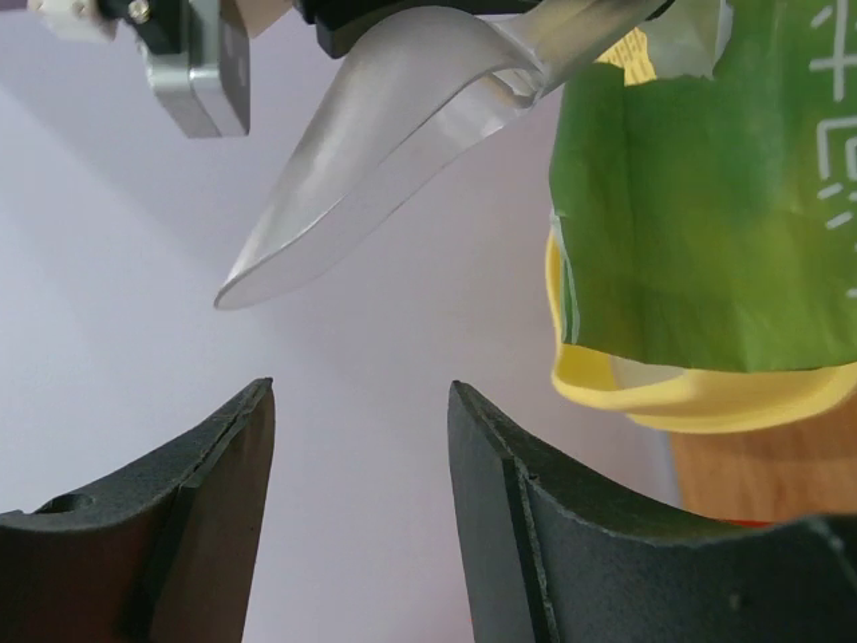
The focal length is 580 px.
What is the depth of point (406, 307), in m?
0.676
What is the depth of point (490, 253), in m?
0.704
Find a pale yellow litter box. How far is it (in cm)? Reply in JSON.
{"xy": [680, 401], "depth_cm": 38.5}
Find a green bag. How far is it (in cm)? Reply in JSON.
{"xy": [737, 181], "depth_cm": 22.0}
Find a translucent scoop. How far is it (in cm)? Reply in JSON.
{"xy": [445, 73], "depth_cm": 19.4}
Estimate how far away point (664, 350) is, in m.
0.203
